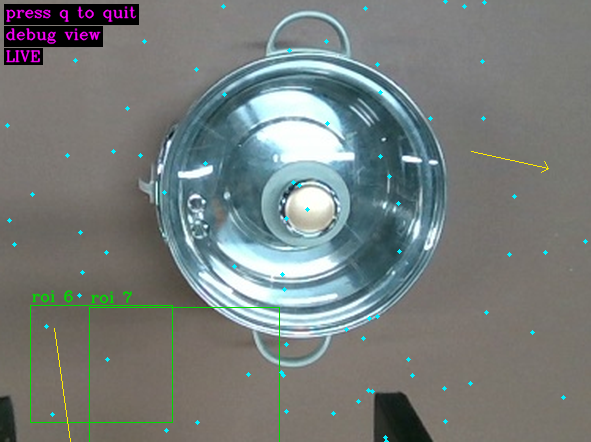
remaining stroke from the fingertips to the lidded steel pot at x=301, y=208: 31 cm
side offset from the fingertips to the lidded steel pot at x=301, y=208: right: 6 cm
